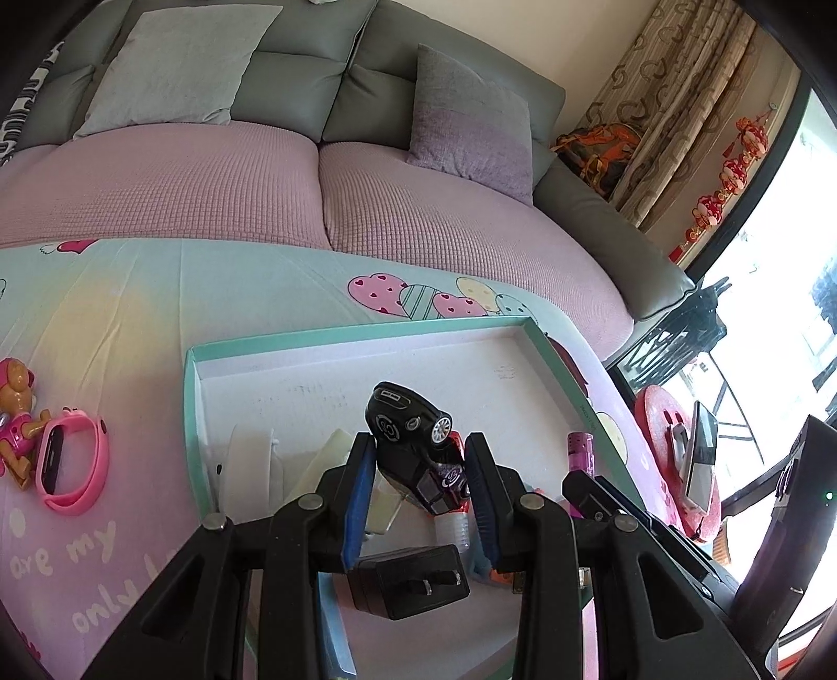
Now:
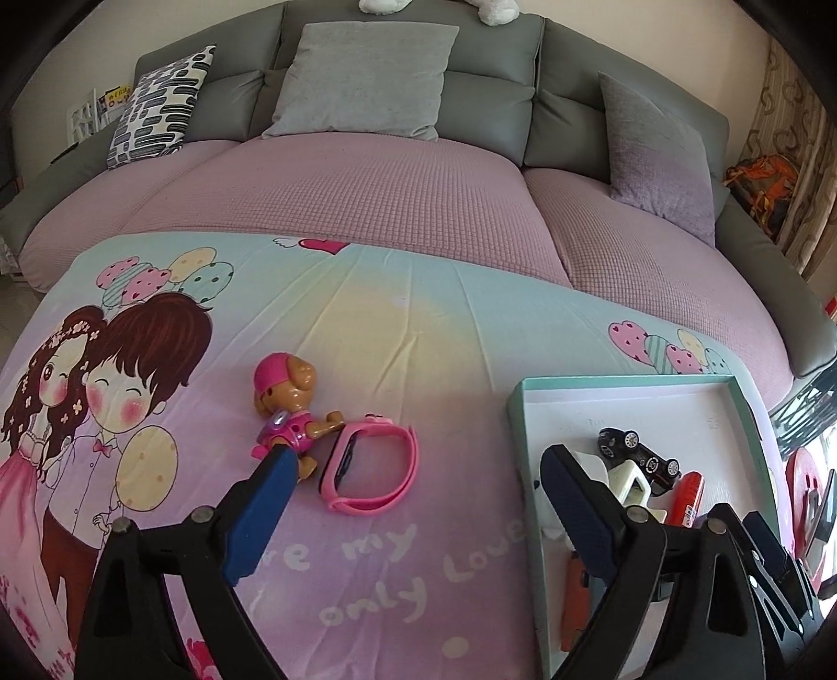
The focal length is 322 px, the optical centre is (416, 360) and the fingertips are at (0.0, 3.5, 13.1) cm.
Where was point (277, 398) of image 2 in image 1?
[2, 402]
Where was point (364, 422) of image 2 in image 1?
[62, 417]
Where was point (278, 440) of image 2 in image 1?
[3, 442]
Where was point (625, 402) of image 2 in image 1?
[359, 361]
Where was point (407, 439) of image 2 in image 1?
[94, 429]
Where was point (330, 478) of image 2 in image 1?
[38, 476]
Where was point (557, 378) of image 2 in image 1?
[243, 341]
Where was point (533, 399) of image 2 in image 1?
[213, 372]
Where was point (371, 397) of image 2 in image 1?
[78, 392]
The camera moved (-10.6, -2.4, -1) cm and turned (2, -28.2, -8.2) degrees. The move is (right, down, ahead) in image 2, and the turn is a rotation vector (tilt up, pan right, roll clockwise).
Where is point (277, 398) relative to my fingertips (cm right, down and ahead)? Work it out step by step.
Match in image 1: (2, 402)
Lens distortion: too large to triangulate
Depth ≈ 17.1 cm
Right of the camera ≈ -8.0 cm
Down from the camera ≈ 2.2 cm
From the fingertips = (right, down, depth) − fingertips = (-8.0, 2.2, 17.1) − (0.0, 3.5, 13.1) = (-8.0, -1.3, 4.0) cm
If I closed now, would that point be between the fingertips? no
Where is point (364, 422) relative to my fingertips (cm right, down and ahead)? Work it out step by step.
Match in image 1: (62, 417)
Lens distortion: too large to triangulate
Depth ≈ 18.6 cm
Right of the camera ≈ -3.1 cm
Down from the camera ≈ 3.7 cm
From the fingertips = (right, down, depth) − fingertips = (-3.1, 3.7, 18.6) − (0.0, 3.5, 13.1) = (-3.1, 0.2, 5.5) cm
If I closed now, would that point be between the fingertips? no
